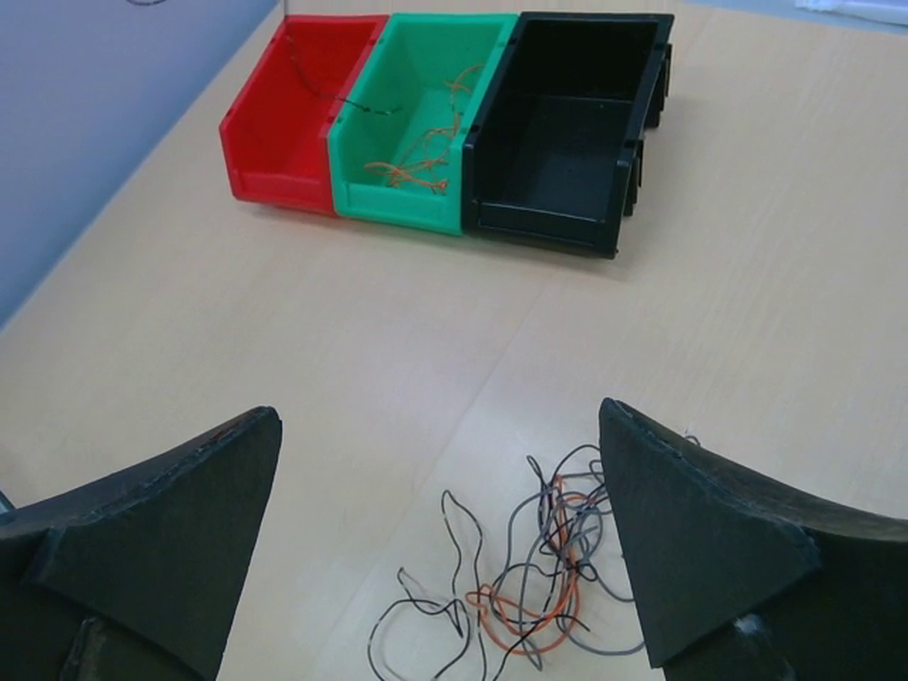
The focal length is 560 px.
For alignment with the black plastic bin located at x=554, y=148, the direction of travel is right.
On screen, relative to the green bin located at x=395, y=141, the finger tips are lower.
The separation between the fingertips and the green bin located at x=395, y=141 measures 42 cm.
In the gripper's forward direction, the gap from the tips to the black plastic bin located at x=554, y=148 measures 35 cm.
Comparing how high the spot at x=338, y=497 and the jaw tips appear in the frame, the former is lower.
